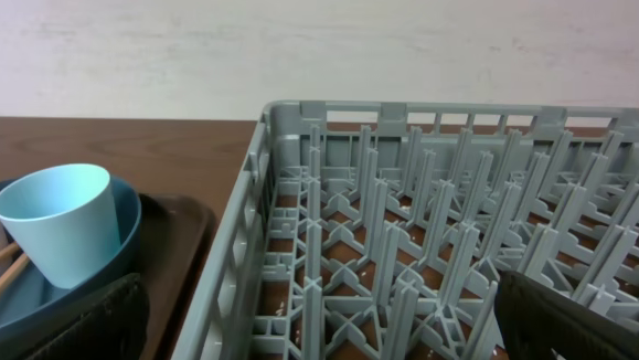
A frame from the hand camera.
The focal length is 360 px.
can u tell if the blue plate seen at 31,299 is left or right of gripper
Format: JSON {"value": "left"}
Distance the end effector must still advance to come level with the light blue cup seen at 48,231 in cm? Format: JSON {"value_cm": 13.7}
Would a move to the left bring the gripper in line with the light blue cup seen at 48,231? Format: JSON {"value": true}
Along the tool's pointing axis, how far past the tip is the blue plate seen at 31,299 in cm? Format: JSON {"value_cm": 14.3}
